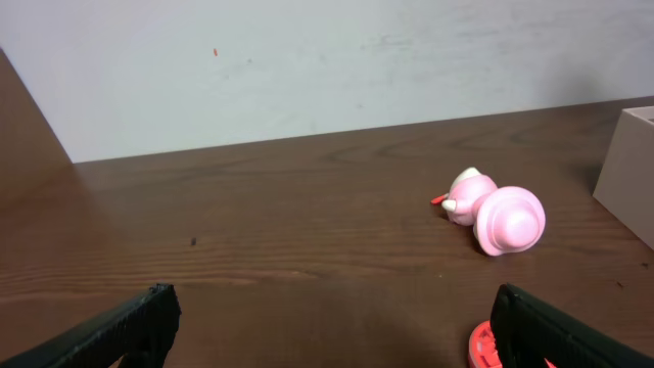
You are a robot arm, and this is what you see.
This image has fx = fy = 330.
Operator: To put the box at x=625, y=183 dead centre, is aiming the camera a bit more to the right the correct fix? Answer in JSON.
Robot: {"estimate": "yes"}
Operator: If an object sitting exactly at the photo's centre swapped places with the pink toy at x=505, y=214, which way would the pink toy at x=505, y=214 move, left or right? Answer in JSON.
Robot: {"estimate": "left"}
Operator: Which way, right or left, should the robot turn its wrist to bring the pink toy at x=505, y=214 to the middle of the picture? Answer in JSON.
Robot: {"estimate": "right"}
